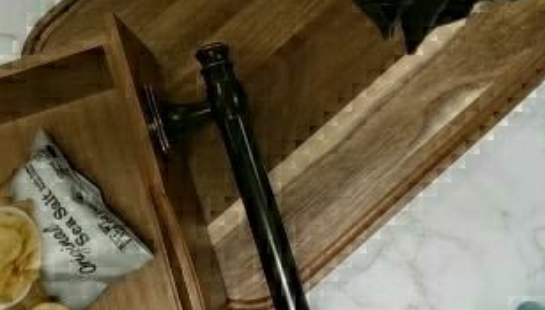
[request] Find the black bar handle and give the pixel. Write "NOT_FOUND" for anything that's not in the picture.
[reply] (253, 183)
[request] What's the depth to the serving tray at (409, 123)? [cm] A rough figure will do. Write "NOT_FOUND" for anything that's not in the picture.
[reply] It's roughly 43 centimeters from the lens.
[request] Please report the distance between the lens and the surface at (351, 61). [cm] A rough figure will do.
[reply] 44 centimeters.
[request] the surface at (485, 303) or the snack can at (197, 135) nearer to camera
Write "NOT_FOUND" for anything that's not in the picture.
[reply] NOT_FOUND
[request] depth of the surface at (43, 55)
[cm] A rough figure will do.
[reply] Looks like 35 centimeters.
